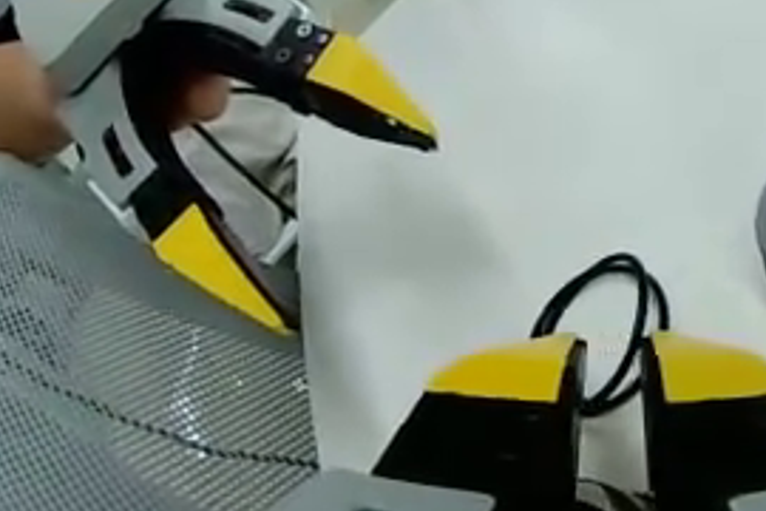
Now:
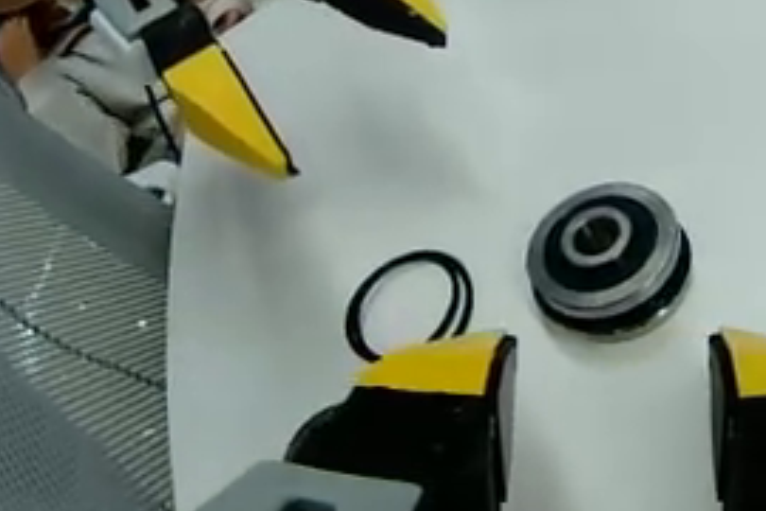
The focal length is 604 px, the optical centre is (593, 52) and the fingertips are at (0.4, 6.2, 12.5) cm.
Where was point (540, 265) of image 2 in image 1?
out of view
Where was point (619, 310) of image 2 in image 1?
out of view
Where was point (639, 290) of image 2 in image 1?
out of view
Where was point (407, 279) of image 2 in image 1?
[589, 297]
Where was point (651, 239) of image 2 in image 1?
out of view
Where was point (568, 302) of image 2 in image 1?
out of view
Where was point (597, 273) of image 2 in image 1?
out of view
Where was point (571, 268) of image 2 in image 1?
out of view
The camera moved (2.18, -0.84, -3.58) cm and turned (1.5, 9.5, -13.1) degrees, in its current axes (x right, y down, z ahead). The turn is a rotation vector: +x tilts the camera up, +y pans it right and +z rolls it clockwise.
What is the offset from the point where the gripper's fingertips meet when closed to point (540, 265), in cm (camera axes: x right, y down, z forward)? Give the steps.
Same point in image 1: out of view, so can't triangulate
Depth by eye ≈ 15.2 cm
Right of the camera ≈ -1.4 cm
Down from the camera ≈ 5.6 cm
From the fingertips = (right, down, depth) - fingertips = (-1.4, 5.6, 15.2) - (0.4, 6.2, 12.5) = (-1.8, -0.6, 2.7) cm
Between the fingers? no
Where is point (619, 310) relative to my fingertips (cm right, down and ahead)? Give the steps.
Same point in image 1: out of view, so can't triangulate
Depth by eye ≈ 13.7 cm
Right of the camera ≈ 0.6 cm
Down from the camera ≈ 6.3 cm
From the fingertips = (right, down, depth) - fingertips = (0.6, 6.3, 13.7) - (0.4, 6.2, 12.5) = (0.2, 0.1, 1.2) cm
Between the fingers? maybe
